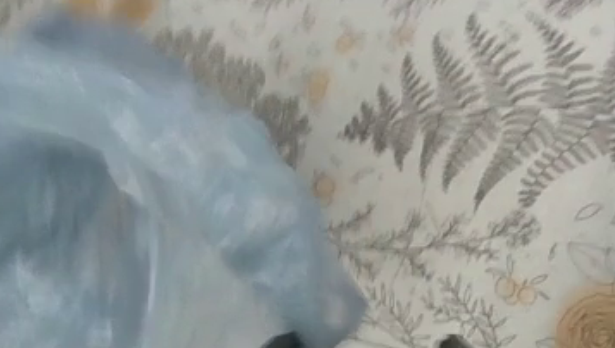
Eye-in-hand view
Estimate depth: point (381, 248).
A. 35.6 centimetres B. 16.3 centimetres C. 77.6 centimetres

A

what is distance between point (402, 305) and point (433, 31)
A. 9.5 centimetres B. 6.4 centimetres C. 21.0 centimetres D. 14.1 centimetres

D

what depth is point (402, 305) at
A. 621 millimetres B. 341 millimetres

B

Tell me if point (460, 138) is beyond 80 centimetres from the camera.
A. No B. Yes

A

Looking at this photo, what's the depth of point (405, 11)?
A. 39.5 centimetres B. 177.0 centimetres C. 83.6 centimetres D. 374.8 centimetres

A

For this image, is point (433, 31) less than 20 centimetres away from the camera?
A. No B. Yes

A

